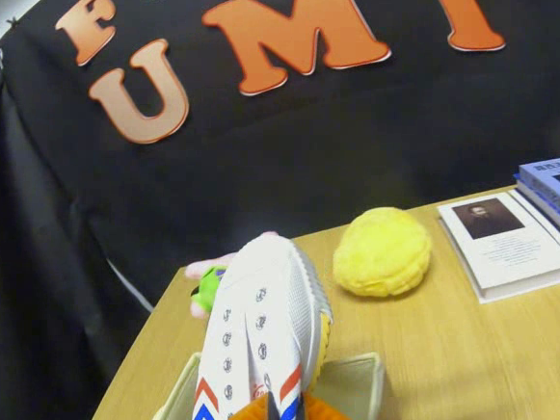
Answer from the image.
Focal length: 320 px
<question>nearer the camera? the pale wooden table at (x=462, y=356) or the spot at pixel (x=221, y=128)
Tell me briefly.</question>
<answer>The pale wooden table at (x=462, y=356).</answer>
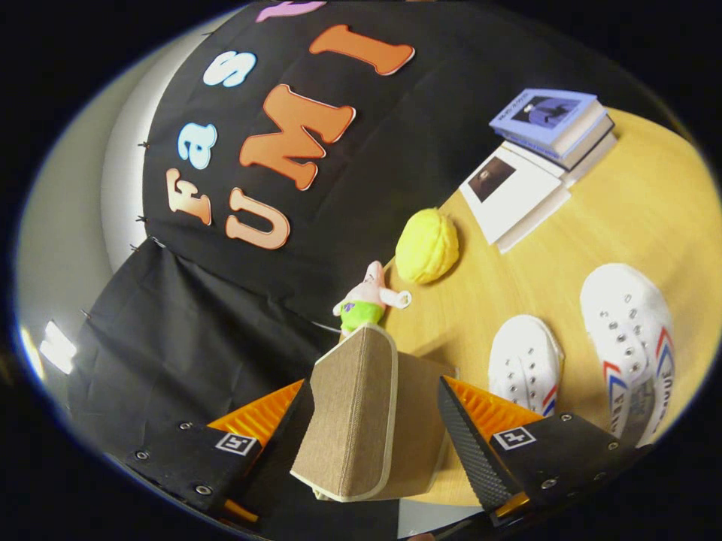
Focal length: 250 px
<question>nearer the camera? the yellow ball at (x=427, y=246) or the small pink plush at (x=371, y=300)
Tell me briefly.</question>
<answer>The yellow ball.</answer>
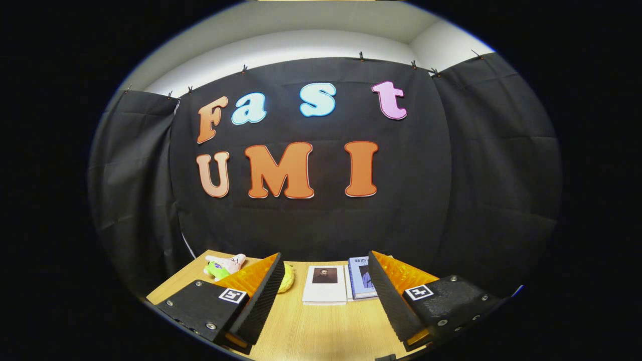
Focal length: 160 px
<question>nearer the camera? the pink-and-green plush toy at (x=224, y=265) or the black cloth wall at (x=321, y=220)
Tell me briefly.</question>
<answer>The pink-and-green plush toy.</answer>
